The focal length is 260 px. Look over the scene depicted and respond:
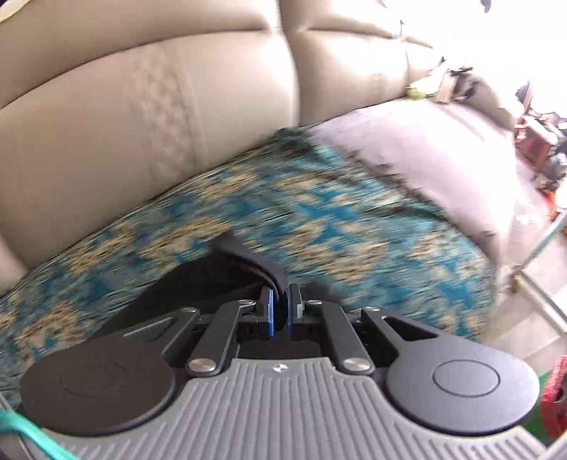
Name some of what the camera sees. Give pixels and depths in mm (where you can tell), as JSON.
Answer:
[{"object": "pants", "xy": [248, 255]}, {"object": "beige sofa", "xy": [142, 106], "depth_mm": 329}]

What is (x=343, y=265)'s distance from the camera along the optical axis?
0.307 m

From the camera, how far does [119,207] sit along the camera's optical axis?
37.0cm

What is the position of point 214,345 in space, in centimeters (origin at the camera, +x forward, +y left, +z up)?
(6.5, 1.8, -3.2)

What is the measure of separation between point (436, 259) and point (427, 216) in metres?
0.101

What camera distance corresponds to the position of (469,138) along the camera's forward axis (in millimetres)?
682

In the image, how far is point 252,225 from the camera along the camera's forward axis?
338 millimetres

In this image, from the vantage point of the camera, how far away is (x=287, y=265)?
11.73 inches

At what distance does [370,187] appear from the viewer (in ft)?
1.413

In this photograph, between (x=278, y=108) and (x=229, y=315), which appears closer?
(x=229, y=315)

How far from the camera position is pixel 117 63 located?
0.931ft

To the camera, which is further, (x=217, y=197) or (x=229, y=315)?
(x=217, y=197)

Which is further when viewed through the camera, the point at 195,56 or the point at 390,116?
the point at 390,116

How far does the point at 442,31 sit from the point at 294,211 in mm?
1598

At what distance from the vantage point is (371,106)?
74.2 cm

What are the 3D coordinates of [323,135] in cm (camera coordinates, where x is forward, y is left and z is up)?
(59.9, -10.0, 21.4)

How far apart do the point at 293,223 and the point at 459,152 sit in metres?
0.573

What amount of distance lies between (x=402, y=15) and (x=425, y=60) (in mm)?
298
